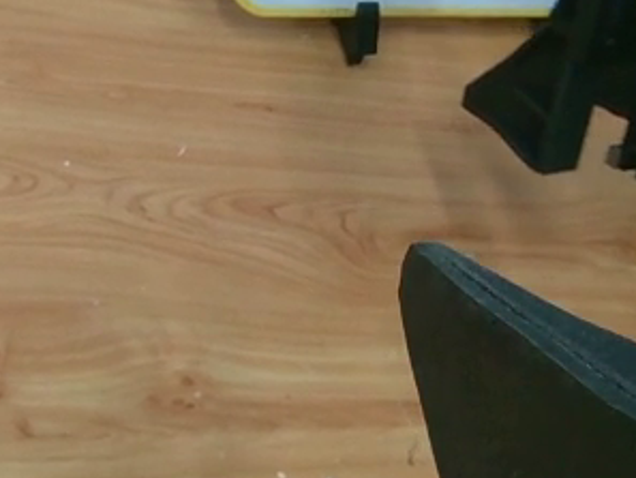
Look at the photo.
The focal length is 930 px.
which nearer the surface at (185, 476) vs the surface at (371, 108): surface at (185, 476)
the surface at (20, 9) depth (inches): 20
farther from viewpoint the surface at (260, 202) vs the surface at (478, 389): surface at (260, 202)
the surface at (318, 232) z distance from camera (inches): 20
